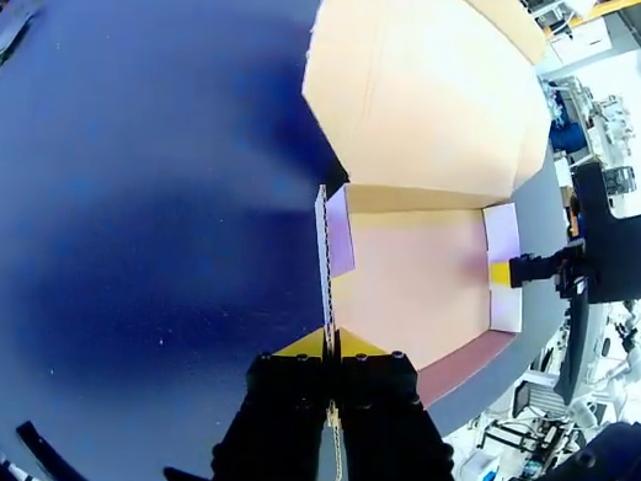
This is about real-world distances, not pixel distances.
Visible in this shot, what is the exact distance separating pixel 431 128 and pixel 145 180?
0.548 feet

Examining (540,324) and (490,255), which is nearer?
(490,255)

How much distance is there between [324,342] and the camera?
3.90 inches

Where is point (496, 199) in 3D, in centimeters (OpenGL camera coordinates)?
(16.5, 3.8, -20.2)

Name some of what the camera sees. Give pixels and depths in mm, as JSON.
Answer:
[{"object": "box floor", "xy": [410, 298], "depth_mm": 187}]

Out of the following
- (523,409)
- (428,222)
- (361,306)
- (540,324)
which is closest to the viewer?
(361,306)

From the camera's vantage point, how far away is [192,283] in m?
0.13

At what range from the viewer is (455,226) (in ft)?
0.70

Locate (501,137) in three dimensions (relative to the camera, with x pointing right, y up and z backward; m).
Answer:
(0.141, 0.081, -0.156)

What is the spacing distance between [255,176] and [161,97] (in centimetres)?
8.7

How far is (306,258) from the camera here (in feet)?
0.52

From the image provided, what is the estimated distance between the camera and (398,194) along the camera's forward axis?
15.5 cm

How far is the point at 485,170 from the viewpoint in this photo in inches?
6.56

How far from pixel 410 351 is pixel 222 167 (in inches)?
7.41

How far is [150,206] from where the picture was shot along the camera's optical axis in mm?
124

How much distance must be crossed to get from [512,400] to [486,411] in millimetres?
265

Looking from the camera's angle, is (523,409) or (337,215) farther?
(523,409)

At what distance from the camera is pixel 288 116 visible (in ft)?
0.53
